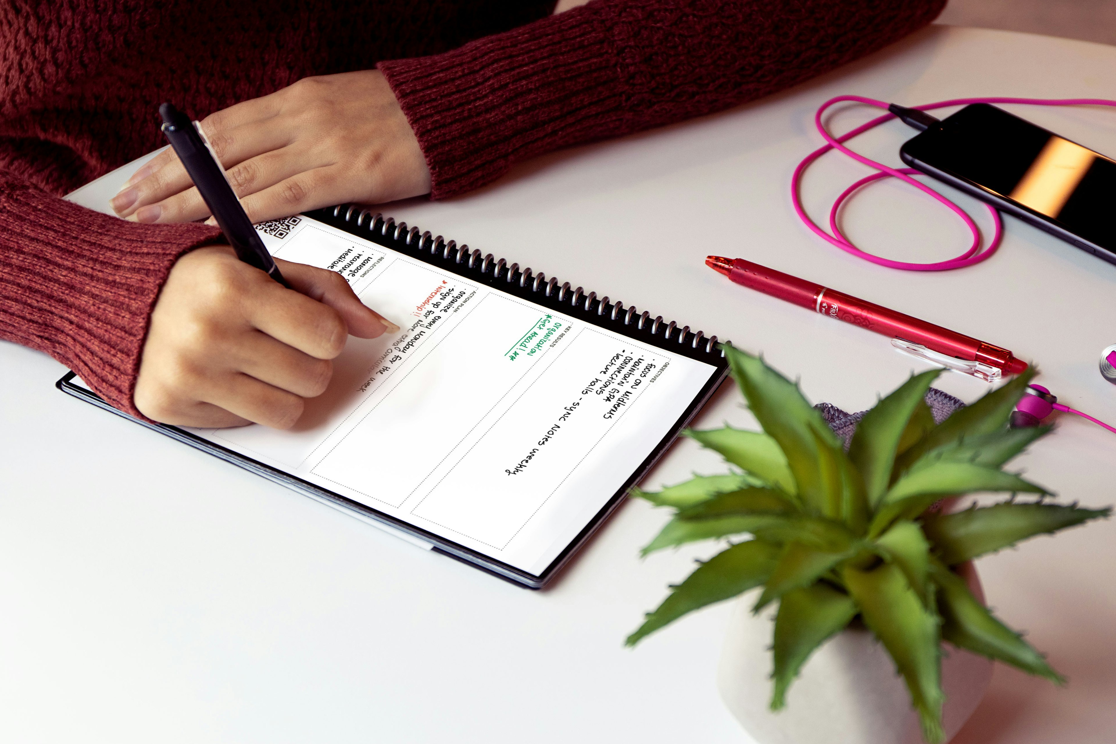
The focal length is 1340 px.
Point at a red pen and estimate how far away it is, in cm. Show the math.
Position in the image: (877, 320)
Endpoints: (708, 258), (1020, 372)
Span in pixels = √((1020 - 708)² + (372 - 258)²) = 332 px
Physical span ≈ 14.0 cm
Distance = focal length · physical span / span in pixels = 1340 · 14.0 / 332 = 56.5 cm
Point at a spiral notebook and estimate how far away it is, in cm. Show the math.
Position in the image: (473, 397)
Endpoints: (67, 375), (683, 424)
Span in pixels = √((683 - 67)² + (424 - 375)²) = 618 px
Physical span ≈ 25.0 cm
Distance = focal length · physical span / span in pixels = 1340 · 25.0 / 618 = 54.2 cm
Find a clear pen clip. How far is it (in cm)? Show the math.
Position in the image: (950, 360)
Endpoints: (892, 343), (1001, 376)
Span in pixels = √((1001 - 892)² + (376 - 343)²) = 114 px
Physical span ≈ 4.7 cm
Distance = focal length · physical span / span in pixels = 1340 · 4.7 / 114 = 55.2 cm
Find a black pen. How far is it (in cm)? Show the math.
Position in the image: (216, 191)
Endpoints: (163, 104), (286, 287)
Span in pixels = √((286 - 163)² + (287 - 104)²) = 220 px
Physical span ≈ 8.4 cm
Distance = focal length · physical span / span in pixels = 1340 · 8.4 / 220 = 51.2 cm
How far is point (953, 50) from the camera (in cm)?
71.6
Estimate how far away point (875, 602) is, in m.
0.380
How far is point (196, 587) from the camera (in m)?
0.494
